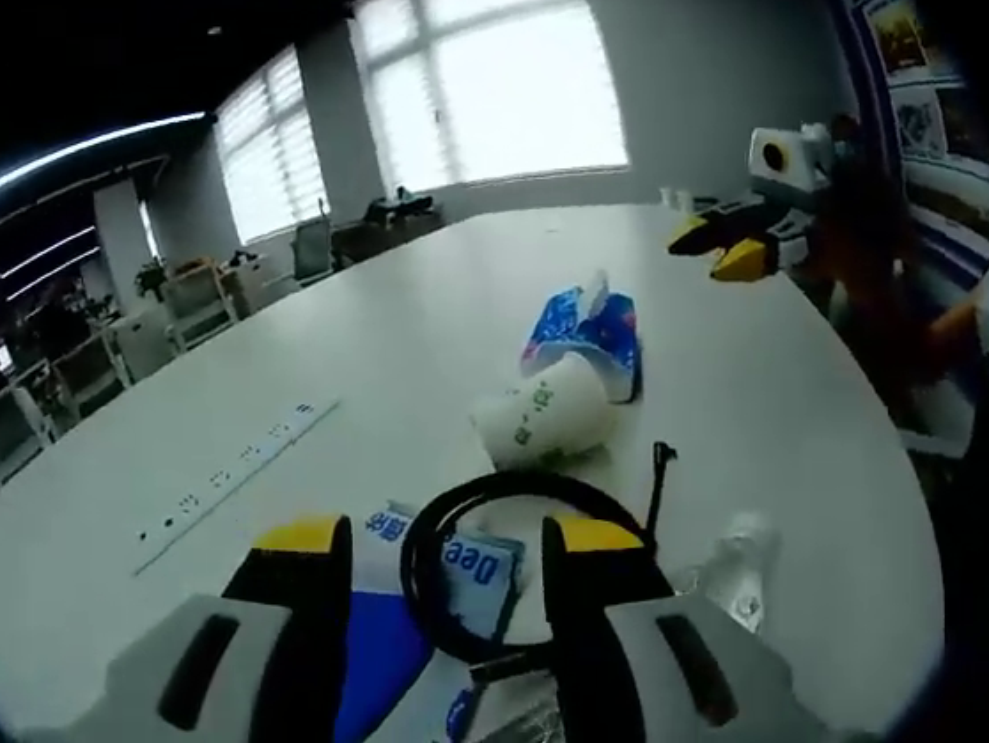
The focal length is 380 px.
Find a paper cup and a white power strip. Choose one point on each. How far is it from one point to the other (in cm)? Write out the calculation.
Paper cup: pixel (559, 414), depth ≈ 22.8 cm
White power strip: pixel (208, 493), depth ≈ 27.8 cm
Offset in the image plane ≈ 31.3 cm
Depth offset = 27.8 − 22.8 = 5.0 cm
Distance = √(offset in the image plane² + depth offset²) = √(31.3² + 5.0²) = 31.7 cm
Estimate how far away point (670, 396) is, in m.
0.290
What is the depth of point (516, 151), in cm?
207.2
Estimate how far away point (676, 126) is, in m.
1.506
